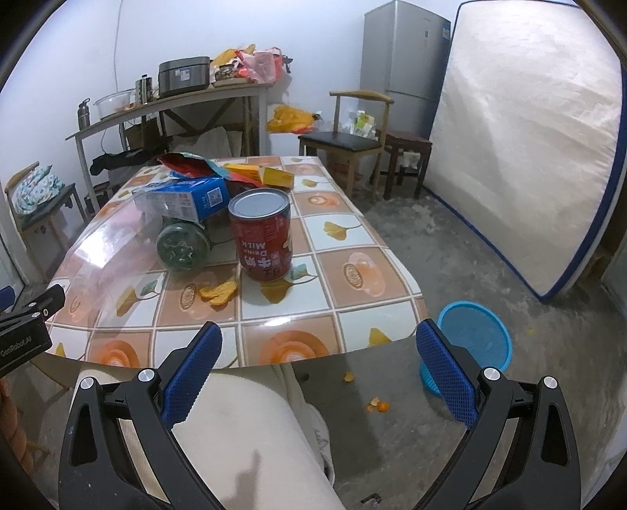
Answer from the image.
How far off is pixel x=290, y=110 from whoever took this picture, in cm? 188.1 centimetres
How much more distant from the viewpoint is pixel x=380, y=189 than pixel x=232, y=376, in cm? 144.2 centimetres
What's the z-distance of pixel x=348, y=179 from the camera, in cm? 117.1 centimetres
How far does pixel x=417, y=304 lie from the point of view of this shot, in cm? 26.4 centimetres
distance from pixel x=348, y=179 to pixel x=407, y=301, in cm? 101.3 centimetres
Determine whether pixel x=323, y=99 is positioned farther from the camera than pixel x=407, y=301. yes
